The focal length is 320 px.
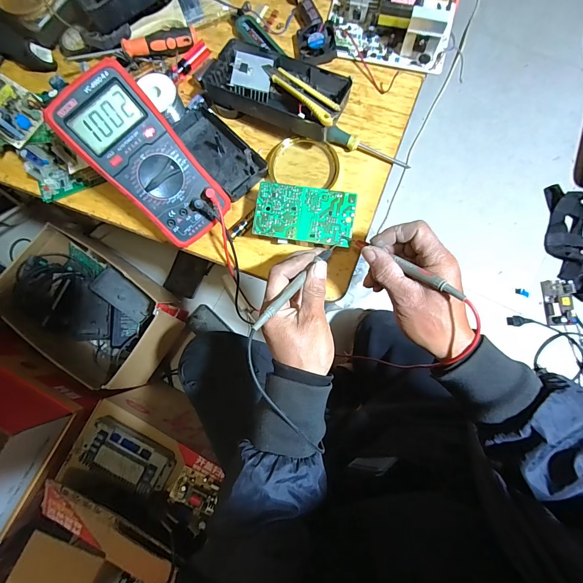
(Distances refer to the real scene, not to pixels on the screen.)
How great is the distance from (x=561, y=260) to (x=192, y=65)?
100.9 cm

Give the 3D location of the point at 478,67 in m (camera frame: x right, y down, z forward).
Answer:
(0.569, -0.682, 0.985)

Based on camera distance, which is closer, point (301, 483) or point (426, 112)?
point (301, 483)

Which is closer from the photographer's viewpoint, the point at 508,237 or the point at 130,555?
the point at 130,555

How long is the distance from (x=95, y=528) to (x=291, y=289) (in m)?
0.622

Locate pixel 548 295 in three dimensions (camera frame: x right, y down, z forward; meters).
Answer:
(0.709, 0.012, 0.893)

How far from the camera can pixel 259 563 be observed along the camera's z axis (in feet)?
0.927

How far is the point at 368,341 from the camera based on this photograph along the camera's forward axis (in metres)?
0.703

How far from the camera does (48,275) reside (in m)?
0.829

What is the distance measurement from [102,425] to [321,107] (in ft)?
2.146

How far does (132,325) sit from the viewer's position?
0.840 metres

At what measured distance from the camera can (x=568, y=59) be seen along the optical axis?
3.243ft

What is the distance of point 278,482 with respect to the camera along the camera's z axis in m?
0.290

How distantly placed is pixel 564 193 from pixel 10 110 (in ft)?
4.045

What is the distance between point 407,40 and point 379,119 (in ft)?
0.311

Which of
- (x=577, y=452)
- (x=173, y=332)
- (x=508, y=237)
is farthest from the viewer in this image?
(x=508, y=237)

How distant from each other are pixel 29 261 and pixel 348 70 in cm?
83.0

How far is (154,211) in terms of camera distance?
362 millimetres

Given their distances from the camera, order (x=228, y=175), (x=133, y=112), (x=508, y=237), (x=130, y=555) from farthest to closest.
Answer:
(x=508, y=237)
(x=130, y=555)
(x=228, y=175)
(x=133, y=112)

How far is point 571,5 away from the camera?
1.000 metres

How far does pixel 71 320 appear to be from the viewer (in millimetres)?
813

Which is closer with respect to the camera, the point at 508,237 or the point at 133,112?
the point at 133,112

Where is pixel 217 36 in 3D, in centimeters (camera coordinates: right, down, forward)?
(-10.4, -35.9, 45.4)
